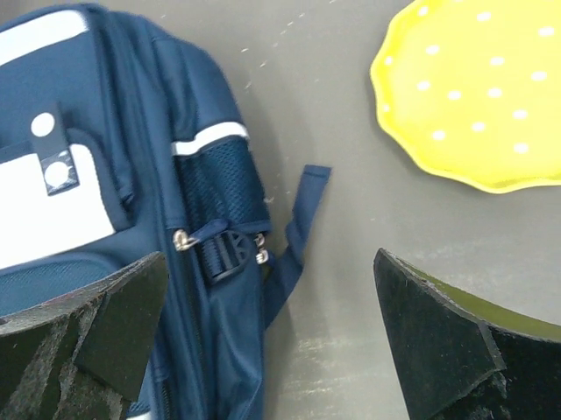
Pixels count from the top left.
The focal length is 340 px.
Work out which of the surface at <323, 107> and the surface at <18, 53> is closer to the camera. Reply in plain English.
Looking at the surface at <323, 107> and the surface at <18, 53>, what sits nearer the lens is the surface at <18, 53>.
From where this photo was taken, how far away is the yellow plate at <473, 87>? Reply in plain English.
The distance between the camera and the yellow plate at <473, 87> comes out to 11 inches.
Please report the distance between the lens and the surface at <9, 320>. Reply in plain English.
The surface at <9, 320> appears at a camera distance of 3 inches.
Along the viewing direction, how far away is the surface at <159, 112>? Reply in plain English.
The picture puts the surface at <159, 112> at a depth of 10 inches.
